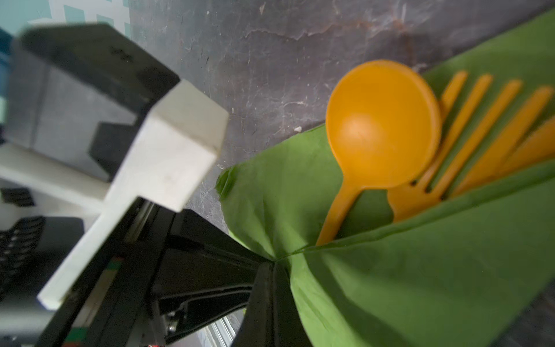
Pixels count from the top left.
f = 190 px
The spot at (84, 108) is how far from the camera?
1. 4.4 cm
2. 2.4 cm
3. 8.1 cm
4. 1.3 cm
1. 4.4 cm
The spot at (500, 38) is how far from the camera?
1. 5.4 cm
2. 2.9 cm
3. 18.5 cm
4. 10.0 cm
1. 5.4 cm
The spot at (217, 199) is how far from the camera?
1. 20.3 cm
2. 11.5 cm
1. 20.3 cm
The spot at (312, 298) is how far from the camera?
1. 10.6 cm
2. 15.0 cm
1. 10.6 cm
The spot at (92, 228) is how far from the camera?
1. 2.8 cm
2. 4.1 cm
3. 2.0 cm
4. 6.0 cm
4. 6.0 cm
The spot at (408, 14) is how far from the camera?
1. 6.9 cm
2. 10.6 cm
1. 6.9 cm
